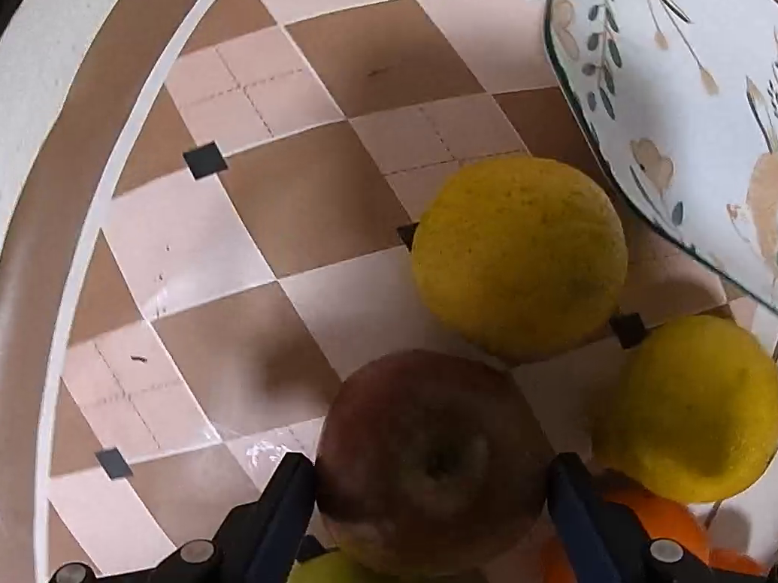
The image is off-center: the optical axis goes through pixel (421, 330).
- Along the camera axes (x right, y down, z forward), how far is the dark red apple from the camera in each direction? Give signed values in centimetres.
= (0.1, 2.6, 9.9)
